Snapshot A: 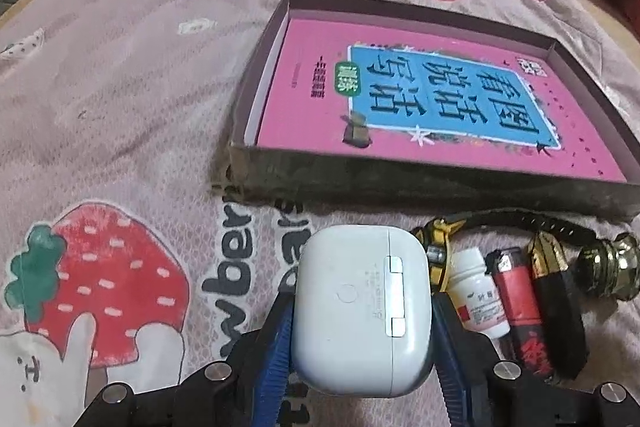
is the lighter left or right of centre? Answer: Right
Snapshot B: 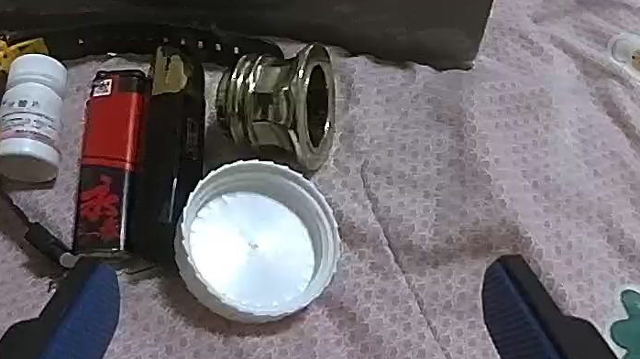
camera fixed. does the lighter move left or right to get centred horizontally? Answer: Right
